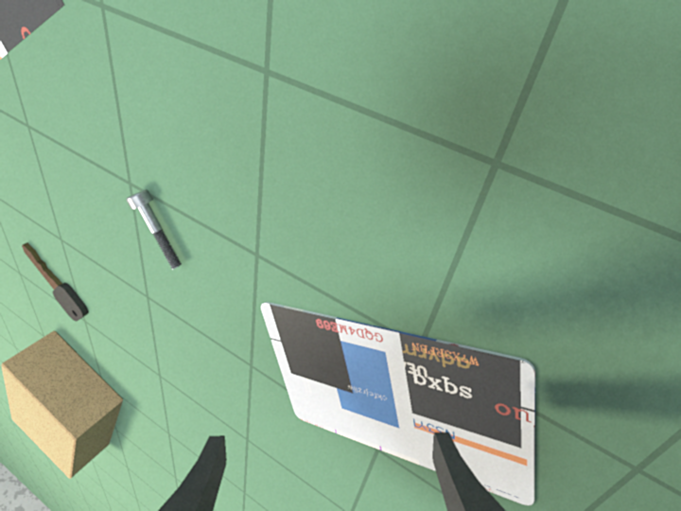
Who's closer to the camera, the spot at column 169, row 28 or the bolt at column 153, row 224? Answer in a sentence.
Between the spot at column 169, row 28 and the bolt at column 153, row 224, the one closer to the camera is the spot at column 169, row 28.
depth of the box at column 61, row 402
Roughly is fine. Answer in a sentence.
The camera sees the box at column 61, row 402 at a depth of 11 inches.
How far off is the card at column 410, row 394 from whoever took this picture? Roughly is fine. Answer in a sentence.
The z-distance from the camera to the card at column 410, row 394 is 5 inches.
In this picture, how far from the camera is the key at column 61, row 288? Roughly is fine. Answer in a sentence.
Relative to the camera, the key at column 61, row 288 sits at a depth of 9 inches.
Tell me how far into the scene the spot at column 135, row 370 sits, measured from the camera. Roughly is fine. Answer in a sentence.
The spot at column 135, row 370 appears at a camera distance of 10 inches.
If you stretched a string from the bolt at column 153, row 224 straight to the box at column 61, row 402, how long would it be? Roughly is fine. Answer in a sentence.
In the real scene, the bolt at column 153, row 224 and the box at column 61, row 402 are separated by 7 inches, point to point.
